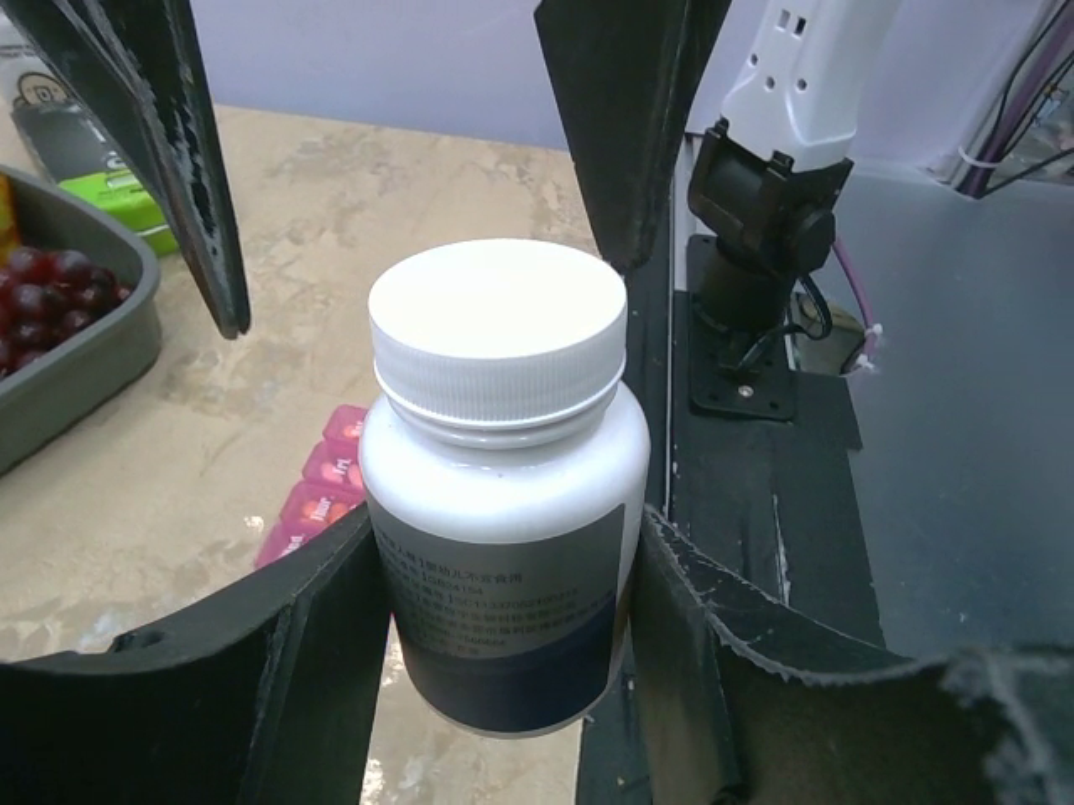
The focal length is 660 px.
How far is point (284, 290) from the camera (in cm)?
49.1
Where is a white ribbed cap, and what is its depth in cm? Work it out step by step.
Position in the image: (497, 334)
Opposite edges: (373, 334), (625, 334)
Span in the image = 625 - 373 = 252 px
True span ≈ 3.5 cm
Distance from the camera = focal length · true span / span in the image = 660 · 3.5 / 252 = 9.2 cm
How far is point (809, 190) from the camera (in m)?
0.374
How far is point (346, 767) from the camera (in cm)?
10.7
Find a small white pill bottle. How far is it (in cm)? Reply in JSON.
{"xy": [505, 445], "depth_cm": 9.1}
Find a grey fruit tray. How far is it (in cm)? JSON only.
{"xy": [64, 384], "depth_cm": 36.7}
